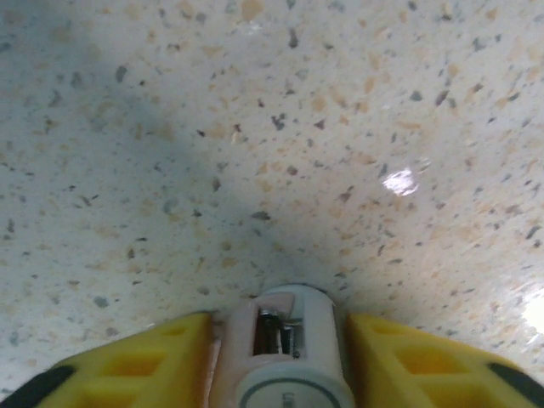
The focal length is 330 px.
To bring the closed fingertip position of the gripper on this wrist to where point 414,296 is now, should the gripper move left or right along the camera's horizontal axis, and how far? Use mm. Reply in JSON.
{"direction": "right", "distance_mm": 38}

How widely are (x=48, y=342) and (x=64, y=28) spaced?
0.082 meters

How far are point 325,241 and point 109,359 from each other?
54 millimetres

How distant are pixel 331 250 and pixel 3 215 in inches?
3.16

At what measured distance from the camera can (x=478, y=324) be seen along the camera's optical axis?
9.7 cm

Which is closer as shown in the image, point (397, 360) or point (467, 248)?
point (397, 360)

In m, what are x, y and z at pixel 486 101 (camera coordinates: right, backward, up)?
(0.048, -0.073, 0.024)

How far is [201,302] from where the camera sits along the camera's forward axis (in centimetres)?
9.0

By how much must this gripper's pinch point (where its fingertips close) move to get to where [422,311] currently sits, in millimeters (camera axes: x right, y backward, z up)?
(41, -1, 5)

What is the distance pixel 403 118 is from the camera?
7.4 cm

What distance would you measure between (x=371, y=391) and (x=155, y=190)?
6.4 cm

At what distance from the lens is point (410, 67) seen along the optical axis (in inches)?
2.76

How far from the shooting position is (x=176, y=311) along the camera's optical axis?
91 millimetres

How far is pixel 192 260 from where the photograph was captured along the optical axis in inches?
3.35

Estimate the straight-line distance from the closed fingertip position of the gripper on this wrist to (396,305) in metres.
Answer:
0.034

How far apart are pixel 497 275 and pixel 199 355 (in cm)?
8.2

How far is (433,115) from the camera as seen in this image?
7.4 cm

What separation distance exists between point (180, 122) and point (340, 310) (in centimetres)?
6.5

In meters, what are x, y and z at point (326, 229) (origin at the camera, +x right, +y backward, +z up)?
(0.013, -0.083, -0.005)

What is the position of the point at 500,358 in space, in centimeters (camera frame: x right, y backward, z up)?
(4.5, -6.5, -3.0)

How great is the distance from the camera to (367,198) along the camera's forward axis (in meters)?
0.081

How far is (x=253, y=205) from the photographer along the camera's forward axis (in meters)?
0.080
